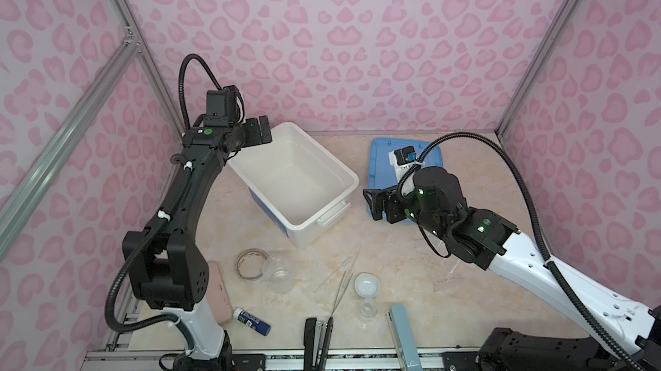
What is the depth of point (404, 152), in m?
0.622
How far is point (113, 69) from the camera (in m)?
0.839
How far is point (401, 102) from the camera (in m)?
1.171
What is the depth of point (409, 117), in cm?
121.9
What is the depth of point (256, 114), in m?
1.202
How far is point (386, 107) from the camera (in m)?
1.182
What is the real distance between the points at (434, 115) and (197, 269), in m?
0.987
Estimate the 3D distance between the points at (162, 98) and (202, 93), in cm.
12.9
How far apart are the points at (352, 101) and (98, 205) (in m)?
0.807
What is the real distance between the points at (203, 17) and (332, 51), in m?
0.379
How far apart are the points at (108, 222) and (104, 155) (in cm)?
17.3
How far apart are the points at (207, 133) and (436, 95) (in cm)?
82.1
